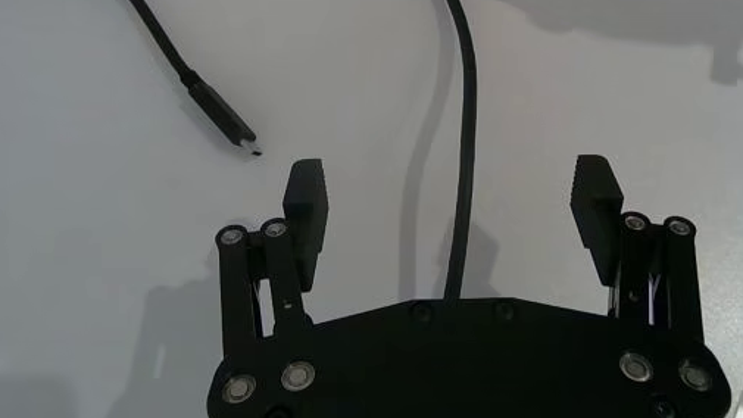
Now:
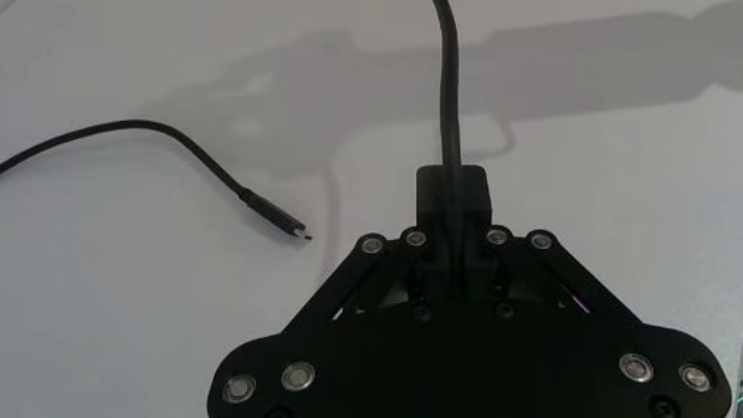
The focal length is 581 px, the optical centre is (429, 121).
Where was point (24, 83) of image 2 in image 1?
out of view
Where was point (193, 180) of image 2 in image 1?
[128, 40]
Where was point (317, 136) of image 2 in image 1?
[293, 22]
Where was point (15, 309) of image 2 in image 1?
out of view
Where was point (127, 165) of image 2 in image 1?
[46, 0]
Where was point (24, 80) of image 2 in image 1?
out of view
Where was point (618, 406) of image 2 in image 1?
on the gripper
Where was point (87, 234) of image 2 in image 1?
out of view
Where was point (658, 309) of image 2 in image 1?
hidden
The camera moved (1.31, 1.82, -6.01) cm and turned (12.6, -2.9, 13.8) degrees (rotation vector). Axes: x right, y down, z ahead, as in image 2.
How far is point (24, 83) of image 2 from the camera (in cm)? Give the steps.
In image 1: out of view, so can't triangulate
Depth by eye ~ 36.4 cm
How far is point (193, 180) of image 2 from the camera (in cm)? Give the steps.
In image 1: (128, 40)
Lens distortion: small
Without the rotation = (128, 40) rotated by (-12.6, 2.9, -13.8) degrees = (167, 237)
Parallax in y = 237 - 180 = 57 px
Pixels from centre = 237 - 121 = 116 px
Depth = (focal length * move down - pixels from centre * move ahead) / parallax = (581 * 1.82 - 116 * (-6.01)) / 57 = (1057.42 - (-697.16)) / 57 = 1754.58 / 57 = 30.8 cm
